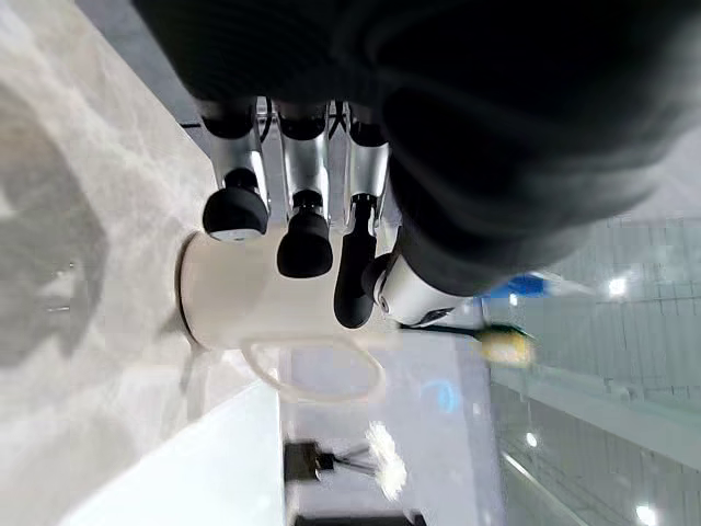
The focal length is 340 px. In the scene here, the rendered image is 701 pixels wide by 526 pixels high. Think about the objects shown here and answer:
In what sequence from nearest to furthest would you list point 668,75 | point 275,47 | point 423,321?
1. point 668,75
2. point 275,47
3. point 423,321

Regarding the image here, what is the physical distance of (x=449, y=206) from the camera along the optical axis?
0.059 meters

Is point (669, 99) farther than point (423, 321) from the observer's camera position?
No

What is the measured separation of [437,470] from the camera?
516 millimetres

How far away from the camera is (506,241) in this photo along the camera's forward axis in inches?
2.37

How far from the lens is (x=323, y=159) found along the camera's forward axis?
0.146 metres

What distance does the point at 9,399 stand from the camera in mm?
90

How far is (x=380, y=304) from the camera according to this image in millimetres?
115

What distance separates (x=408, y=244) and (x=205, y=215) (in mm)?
76

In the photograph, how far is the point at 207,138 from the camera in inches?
4.41

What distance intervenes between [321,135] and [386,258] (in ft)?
0.195

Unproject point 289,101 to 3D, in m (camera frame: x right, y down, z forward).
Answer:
(-0.015, -0.041, 0.075)

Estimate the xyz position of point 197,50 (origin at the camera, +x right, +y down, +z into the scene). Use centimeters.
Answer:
(-2.9, -4.2, 6.1)

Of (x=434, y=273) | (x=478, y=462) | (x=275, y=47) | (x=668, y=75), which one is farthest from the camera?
(x=478, y=462)

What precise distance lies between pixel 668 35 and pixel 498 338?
0.597 feet

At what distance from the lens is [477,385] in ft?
1.742

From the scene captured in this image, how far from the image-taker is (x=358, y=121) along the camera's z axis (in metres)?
0.121

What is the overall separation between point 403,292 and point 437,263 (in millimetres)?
26

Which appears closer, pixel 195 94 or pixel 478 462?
pixel 195 94

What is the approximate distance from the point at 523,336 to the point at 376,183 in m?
0.122

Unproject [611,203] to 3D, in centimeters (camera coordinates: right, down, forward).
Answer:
(3.8, -1.2, 5.1)

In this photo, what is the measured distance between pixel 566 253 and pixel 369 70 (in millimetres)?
47

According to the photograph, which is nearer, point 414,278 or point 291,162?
point 414,278
